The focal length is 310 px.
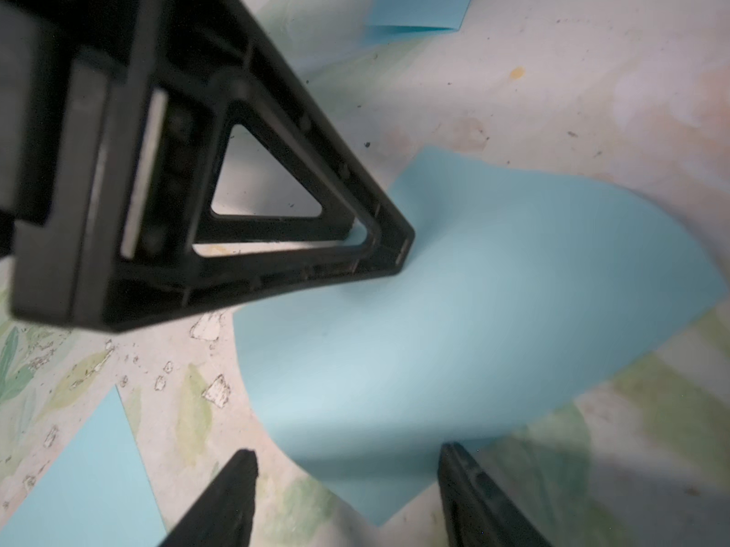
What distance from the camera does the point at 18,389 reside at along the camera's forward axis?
0.657 ft

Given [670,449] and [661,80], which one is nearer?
[670,449]

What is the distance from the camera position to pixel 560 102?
0.14m

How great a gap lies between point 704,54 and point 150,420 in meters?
0.27

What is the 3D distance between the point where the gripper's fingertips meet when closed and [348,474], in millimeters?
19

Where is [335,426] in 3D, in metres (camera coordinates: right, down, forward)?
(-0.012, 0.054, 0.115)

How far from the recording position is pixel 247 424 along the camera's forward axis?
0.417ft

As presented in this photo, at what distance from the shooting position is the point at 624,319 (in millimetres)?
99

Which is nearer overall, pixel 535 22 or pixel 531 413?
pixel 531 413

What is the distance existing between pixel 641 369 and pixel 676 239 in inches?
1.60

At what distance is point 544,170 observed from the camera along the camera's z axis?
127mm

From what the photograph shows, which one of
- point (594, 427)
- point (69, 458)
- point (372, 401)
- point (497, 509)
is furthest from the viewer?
point (69, 458)

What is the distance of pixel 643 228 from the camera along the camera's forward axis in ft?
0.35

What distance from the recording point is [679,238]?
4.07 inches

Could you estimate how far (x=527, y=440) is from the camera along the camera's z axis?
0.311ft

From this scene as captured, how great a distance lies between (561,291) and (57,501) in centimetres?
25.9

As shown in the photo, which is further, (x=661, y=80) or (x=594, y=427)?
(x=661, y=80)

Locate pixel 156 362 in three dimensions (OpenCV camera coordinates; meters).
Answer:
(-0.116, 0.046, 0.161)

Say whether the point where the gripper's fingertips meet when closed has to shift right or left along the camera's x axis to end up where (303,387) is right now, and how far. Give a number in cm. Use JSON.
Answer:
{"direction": "left", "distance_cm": 1.9}

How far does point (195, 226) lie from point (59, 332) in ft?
0.80

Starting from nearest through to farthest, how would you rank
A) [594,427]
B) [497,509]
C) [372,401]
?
[497,509]
[594,427]
[372,401]

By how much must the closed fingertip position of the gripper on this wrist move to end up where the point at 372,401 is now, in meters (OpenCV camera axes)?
(0.009, -0.009, 0.020)

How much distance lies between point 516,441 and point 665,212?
83 mm

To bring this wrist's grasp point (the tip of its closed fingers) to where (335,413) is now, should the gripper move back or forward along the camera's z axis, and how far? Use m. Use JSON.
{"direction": "forward", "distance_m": 0.024}

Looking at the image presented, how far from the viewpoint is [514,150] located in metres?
0.14

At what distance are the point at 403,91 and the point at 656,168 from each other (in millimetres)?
113

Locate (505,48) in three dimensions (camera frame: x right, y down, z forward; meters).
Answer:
(0.067, -0.101, 0.158)
